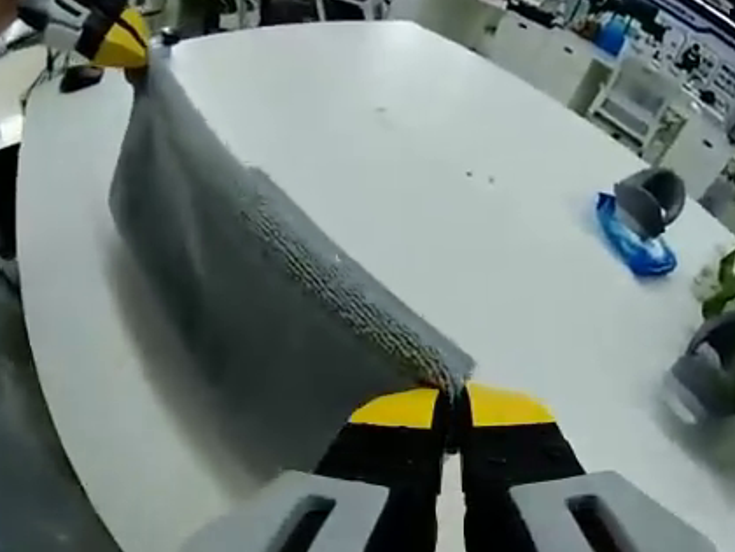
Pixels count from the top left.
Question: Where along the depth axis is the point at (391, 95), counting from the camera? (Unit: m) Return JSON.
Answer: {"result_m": 0.628}

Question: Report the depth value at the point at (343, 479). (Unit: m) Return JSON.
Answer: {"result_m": 0.070}

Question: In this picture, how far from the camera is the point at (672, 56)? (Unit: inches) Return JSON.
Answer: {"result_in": 143.9}

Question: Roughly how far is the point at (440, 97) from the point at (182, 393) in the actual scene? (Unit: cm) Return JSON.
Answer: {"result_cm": 67.5}

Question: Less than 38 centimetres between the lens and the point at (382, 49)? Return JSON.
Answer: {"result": false}

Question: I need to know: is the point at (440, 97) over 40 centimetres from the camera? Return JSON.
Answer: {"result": true}

